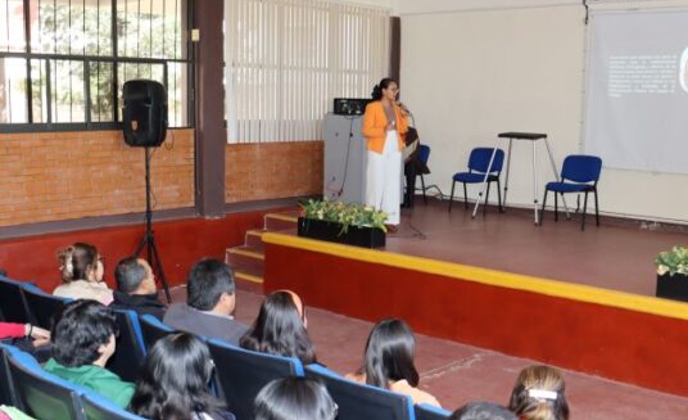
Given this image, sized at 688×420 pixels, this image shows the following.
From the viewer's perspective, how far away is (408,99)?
11918mm

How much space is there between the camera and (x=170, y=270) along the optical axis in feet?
29.5

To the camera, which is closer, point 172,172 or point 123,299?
point 123,299

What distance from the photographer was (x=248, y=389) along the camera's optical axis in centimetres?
365

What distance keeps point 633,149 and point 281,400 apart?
826 centimetres

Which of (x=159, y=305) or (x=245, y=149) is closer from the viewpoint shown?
(x=159, y=305)

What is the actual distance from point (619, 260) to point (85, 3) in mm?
5483

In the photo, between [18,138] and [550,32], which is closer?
[18,138]

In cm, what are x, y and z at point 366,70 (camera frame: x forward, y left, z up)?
(1141, -29, 180)

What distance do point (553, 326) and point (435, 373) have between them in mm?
970

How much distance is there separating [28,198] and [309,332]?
297cm

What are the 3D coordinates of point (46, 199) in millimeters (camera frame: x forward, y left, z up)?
(8282, 2789, 95)

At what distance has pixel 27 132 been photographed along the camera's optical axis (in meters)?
8.07

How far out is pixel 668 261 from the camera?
5943mm

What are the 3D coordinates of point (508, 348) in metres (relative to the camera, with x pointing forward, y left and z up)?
(6.71, -1.27, -1.07)

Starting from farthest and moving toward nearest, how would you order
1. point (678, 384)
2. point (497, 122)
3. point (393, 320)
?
point (497, 122) > point (678, 384) > point (393, 320)

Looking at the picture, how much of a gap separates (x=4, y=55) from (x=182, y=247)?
252 cm

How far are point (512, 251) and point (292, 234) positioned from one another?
2189mm

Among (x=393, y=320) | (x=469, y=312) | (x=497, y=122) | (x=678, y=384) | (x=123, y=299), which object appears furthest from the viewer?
(x=497, y=122)

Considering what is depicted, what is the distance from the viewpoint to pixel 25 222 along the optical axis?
815cm

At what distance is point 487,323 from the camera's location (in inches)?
270

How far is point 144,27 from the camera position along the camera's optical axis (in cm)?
894

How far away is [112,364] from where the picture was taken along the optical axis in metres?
4.43
